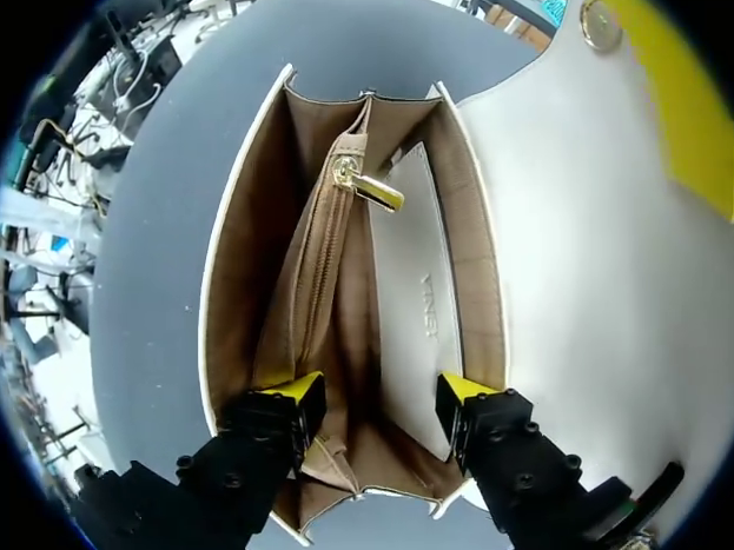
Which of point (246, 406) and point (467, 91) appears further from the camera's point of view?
point (467, 91)

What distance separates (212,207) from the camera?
0.177 m

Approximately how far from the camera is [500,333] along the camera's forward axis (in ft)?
0.279

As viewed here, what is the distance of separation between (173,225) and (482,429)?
25.4cm

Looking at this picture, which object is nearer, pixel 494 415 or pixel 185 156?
pixel 494 415

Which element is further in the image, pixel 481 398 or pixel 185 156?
pixel 185 156

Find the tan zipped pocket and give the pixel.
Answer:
(325, 284)

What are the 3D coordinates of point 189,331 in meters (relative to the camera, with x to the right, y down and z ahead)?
(-0.150, 0.046, 0.167)

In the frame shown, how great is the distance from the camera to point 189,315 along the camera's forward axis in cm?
16.8

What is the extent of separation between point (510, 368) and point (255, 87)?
0.314 m

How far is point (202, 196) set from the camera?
0.577ft

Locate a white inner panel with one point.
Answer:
(421, 306)

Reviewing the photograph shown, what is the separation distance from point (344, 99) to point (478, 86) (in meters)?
0.178

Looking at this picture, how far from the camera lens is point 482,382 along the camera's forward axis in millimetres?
89

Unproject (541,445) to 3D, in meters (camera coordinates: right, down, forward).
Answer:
(0.050, 0.049, 0.046)

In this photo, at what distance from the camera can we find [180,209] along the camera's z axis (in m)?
0.172

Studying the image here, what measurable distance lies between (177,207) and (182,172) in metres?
0.037

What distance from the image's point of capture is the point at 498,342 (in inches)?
3.35

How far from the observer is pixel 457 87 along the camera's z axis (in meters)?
0.220
